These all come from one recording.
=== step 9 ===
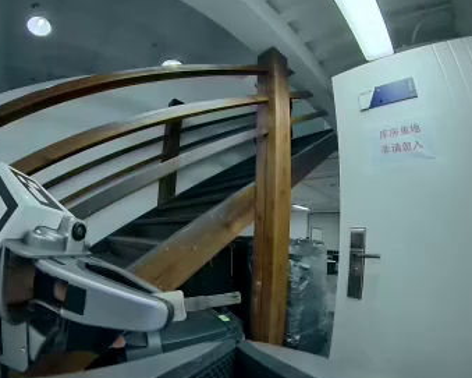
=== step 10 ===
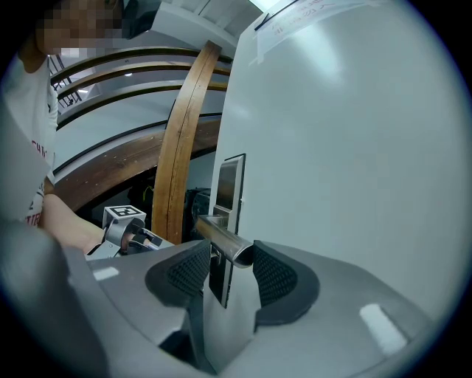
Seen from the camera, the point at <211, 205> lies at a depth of 26.3 cm.
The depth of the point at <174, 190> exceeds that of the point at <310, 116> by 41.4 cm.
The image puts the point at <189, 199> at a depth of 120.9 cm.
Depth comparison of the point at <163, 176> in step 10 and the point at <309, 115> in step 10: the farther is the point at <163, 176> in step 10.
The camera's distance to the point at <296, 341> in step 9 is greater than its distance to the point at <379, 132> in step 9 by 45.1 cm.
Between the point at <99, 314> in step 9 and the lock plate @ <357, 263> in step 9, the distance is 104.9 cm.
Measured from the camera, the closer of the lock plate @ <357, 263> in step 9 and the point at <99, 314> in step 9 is the point at <99, 314> in step 9.
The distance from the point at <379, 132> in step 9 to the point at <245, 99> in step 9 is 72.1 cm.
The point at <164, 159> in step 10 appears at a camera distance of 48.4 cm.
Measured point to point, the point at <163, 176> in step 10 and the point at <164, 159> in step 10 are 8.7 cm apart.
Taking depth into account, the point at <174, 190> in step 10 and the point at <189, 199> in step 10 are 73.4 cm apart.
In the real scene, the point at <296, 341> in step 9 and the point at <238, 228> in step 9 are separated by 112.9 cm, point to point.
